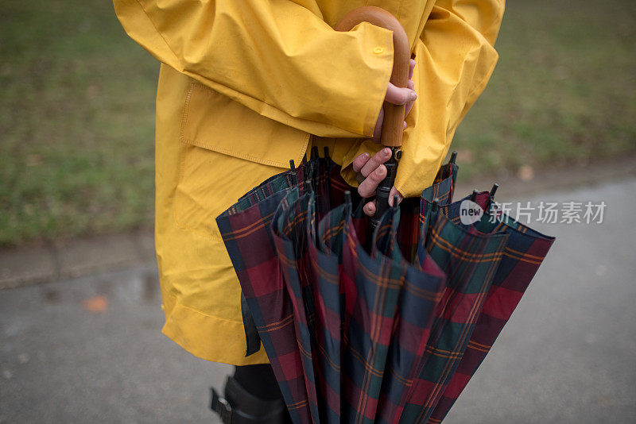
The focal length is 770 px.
Q: What's the depth to the curved handle at <397, 63>? Use centimeters. Return JSON.
A: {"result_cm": 86.7}
Q: the curved handle at <397, 63> how wide
Use centimeters. Return JSON.
A: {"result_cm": 9.0}
Q: Guess the length of the curved handle at <397, 63>. Use centimeters. Return JSON.
A: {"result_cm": 16.0}
